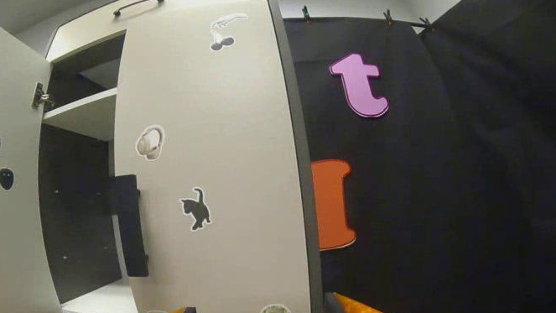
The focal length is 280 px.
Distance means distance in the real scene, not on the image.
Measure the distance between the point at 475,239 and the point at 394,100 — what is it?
65.0 centimetres

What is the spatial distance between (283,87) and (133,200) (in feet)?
0.867

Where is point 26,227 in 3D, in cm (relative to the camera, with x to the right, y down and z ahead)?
(-47.6, 13.4, 32.1)

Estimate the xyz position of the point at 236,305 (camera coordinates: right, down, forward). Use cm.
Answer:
(-5.2, 22.4, 30.2)

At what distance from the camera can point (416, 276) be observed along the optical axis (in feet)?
2.518

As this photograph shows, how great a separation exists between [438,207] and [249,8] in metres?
0.876

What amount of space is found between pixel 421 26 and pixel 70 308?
168.6 cm

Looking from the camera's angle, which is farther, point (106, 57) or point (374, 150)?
point (374, 150)

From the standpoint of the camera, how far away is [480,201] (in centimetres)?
75.1

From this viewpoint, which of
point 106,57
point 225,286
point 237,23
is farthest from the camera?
point 106,57

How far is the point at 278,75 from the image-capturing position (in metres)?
0.370

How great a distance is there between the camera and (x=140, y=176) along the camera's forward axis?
0.340 m

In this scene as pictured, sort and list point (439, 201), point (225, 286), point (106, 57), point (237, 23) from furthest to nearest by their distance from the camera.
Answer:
point (439, 201) > point (106, 57) > point (237, 23) > point (225, 286)

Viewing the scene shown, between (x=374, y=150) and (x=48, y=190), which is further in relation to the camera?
(x=374, y=150)

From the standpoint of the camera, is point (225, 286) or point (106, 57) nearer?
point (225, 286)

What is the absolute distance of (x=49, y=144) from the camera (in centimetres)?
43.6

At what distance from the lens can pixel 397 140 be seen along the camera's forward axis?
0.864 meters

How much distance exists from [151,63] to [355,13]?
3.346 feet

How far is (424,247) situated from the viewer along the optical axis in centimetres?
78.5

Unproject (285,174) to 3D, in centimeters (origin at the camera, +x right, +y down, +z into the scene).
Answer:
(1.0, 2.5, 34.0)

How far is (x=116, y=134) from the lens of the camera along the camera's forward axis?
0.357m

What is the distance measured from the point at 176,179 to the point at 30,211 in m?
0.351

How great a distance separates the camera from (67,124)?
1.556 ft
